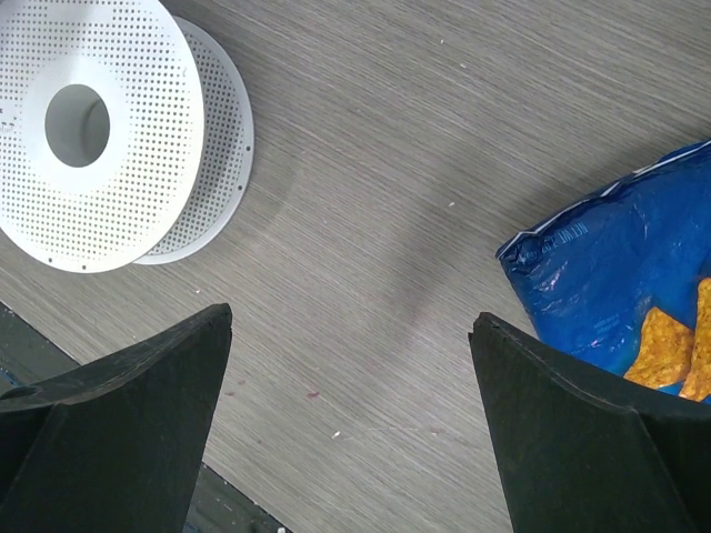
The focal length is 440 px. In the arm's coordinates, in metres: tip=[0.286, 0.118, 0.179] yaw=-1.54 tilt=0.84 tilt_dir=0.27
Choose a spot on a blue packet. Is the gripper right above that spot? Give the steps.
Blue packet: pixel (626, 250)
Spot straight below the gripper: (411, 278)
Error right in the picture ≈ 0.122 m
Error up in the picture ≈ 0.022 m
Picture right, in the arm's axes = (cos(yaw), sin(yaw)) = (cos(-1.54), sin(-1.54)) = (0.031, -1.000)
Picture up, in the arm's axes = (-sin(yaw), cos(yaw)) = (1.000, 0.031)
Move = error right · picture right + error up · picture up = 0.122 · (0.031, -1.000) + 0.022 · (1.000, 0.031) = (0.026, -0.121) m
New position = tip + move = (0.286, 0.118) + (0.026, -0.121) = (0.312, -0.003) m
Distance to move = √(0.026² + (-0.121)²) = 0.124 m
Lined up (within 0.02 m)? 0.124 ≥ 0.02, so no
